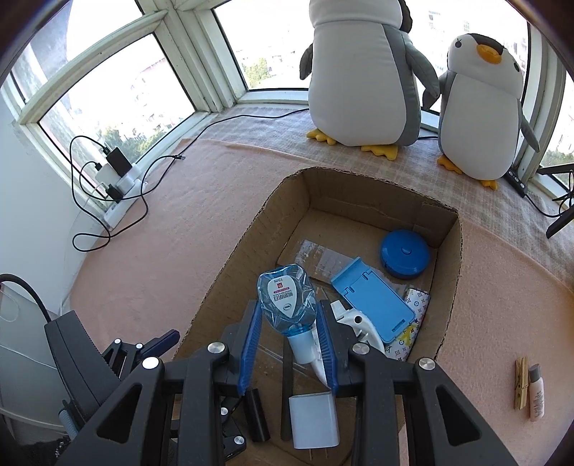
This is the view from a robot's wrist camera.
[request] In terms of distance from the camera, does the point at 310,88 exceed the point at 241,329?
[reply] Yes
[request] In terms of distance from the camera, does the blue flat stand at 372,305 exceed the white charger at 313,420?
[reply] Yes
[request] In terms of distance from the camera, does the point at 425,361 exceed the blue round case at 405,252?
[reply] No
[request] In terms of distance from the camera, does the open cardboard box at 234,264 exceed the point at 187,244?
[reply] No
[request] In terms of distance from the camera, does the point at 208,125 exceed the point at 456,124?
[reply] Yes
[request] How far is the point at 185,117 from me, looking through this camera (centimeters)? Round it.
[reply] Around 50 cm
